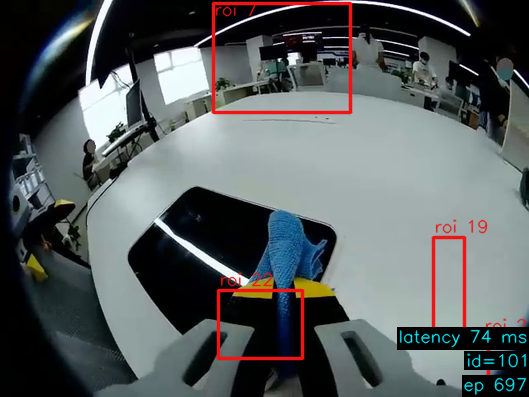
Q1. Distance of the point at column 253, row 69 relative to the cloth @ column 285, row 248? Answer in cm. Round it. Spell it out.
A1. Six hundred eighty-three centimetres.

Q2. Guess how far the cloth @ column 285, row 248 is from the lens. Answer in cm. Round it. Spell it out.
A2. Eleven centimetres.

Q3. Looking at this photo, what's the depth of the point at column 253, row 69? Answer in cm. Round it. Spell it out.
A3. Four hundred ninety-three centimetres.

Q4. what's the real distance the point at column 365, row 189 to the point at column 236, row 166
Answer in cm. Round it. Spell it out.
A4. Twenty centimetres.

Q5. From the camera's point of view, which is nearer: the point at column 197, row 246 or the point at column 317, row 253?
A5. The point at column 317, row 253.

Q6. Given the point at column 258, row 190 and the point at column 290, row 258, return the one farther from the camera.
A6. The point at column 258, row 190.

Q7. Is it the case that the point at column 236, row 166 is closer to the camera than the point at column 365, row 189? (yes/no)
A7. No.

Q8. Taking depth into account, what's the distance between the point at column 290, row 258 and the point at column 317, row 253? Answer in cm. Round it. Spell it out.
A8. Three centimetres.

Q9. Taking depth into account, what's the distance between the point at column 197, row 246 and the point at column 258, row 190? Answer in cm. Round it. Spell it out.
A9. Ten centimetres.

